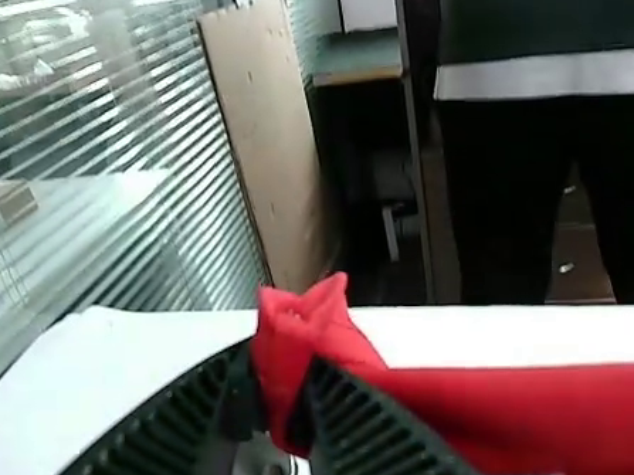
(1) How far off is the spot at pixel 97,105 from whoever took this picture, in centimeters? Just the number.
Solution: 102.0
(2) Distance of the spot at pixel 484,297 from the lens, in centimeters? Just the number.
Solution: 113.5
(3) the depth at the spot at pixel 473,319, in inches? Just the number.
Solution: 23.7
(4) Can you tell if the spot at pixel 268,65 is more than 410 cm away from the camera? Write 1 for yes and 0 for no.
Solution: 0
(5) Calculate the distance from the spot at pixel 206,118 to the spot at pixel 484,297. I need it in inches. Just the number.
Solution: 26.7
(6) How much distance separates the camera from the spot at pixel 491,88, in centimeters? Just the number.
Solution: 91.1
